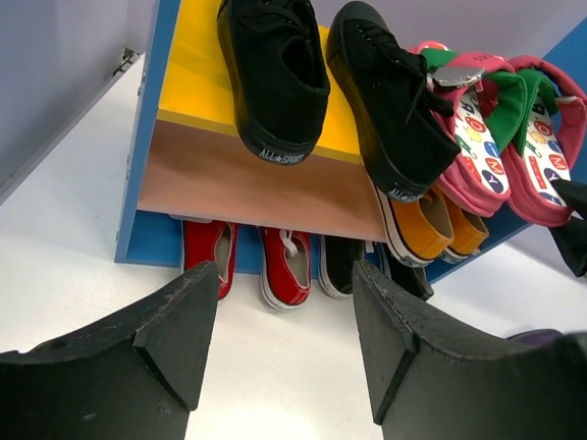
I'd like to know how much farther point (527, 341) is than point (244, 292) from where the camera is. Roughly 4.7 inches farther from the camera.
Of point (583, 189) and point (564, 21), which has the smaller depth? Point (583, 189) is nearer.
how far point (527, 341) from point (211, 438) 21.6 inches or so.
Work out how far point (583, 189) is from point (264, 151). About 13.6 inches.
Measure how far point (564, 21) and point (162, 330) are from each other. Straight line: 26.5 inches.
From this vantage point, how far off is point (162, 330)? 3.5 inches, roughly.
